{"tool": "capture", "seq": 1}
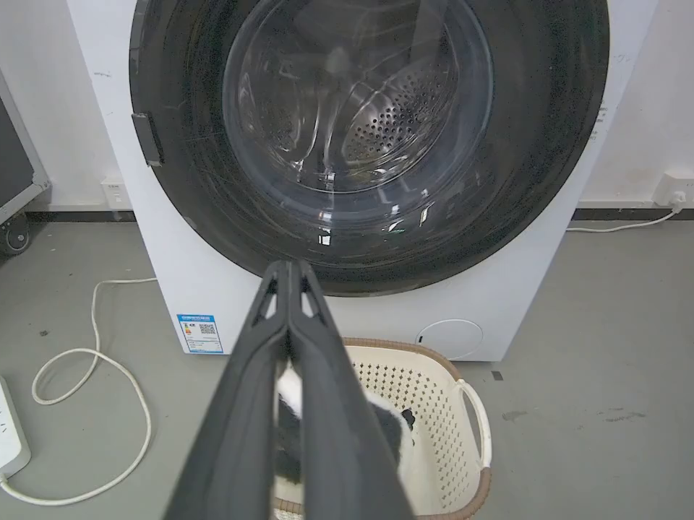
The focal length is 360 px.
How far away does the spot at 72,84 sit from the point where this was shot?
~853 millimeters

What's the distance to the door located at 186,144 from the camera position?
~401 millimeters

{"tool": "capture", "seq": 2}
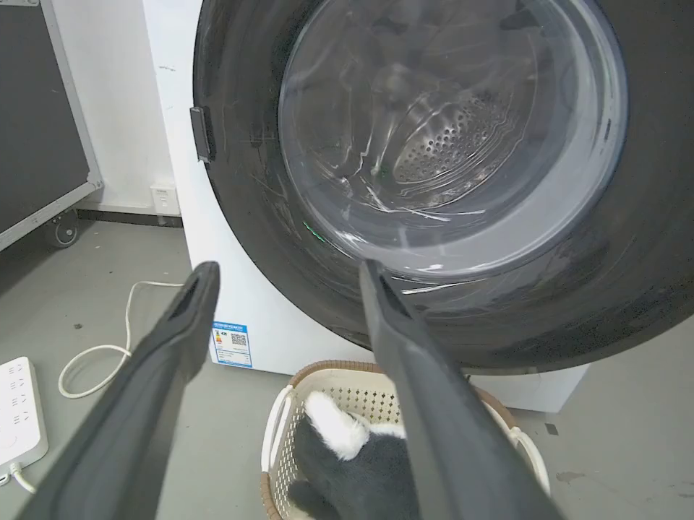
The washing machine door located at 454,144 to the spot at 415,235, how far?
~125 millimeters

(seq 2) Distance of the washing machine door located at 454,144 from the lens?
~438 millimeters

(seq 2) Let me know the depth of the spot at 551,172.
~419 millimeters

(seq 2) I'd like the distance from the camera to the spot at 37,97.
~806 millimeters

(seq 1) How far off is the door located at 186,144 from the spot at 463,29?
~333 millimeters

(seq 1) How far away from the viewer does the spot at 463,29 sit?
~381 millimeters

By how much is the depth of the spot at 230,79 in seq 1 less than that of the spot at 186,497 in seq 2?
100 millimeters

